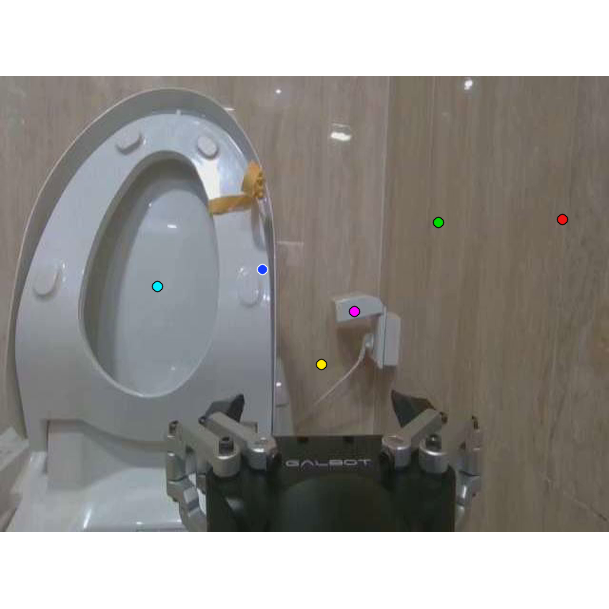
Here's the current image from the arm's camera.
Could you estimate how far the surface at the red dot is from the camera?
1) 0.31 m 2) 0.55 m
1
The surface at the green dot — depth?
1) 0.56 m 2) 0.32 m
1
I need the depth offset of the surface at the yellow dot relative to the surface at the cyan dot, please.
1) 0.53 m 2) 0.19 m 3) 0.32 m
3
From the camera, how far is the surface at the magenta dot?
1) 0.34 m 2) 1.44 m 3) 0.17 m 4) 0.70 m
4
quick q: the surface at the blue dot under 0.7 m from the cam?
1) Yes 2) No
1
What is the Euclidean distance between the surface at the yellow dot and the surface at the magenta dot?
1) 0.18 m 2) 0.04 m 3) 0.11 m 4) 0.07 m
1
